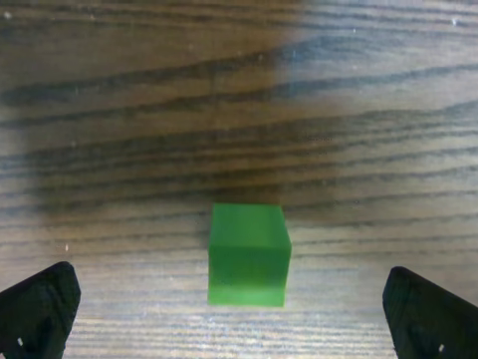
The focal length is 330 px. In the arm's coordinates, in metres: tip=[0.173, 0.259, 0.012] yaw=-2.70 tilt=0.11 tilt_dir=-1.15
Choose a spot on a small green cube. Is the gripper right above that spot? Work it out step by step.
Small green cube: at (250, 253)
Spot straight below the gripper: (230, 273)
Gap right in the picture ≈ 0.006 m
Gap up in the picture ≈ 0.008 m
Picture right, in the arm's axes = (cos(yaw), sin(yaw)) = (cos(-2.70), sin(-2.70)) = (-0.904, -0.427)
Picture up, in the arm's axes = (-sin(yaw), cos(yaw)) = (0.427, -0.904)
Move = gap right · picture right + gap up · picture up = 0.006 · (-0.904, -0.427) + 0.008 · (0.427, -0.904) = (-0.002, -0.010) m
Target = tip + move = (0.173, 0.259) + (-0.002, -0.010) = (0.171, 0.249) m
Distance to move = √((-0.002)² + (-0.010)²) = 0.010 m
Lined up (within 0.02 m)? 0.010 < 0.02, so yes
